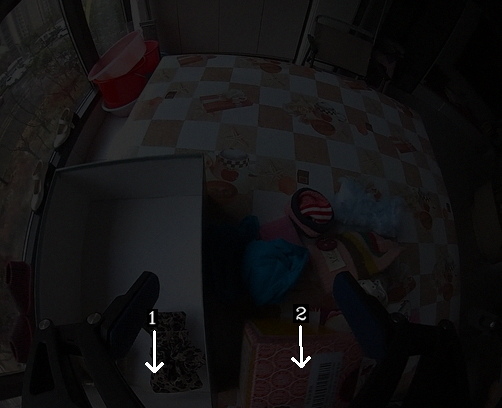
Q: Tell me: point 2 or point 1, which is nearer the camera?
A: Point 2
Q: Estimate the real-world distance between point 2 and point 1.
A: 18.0 centimetres
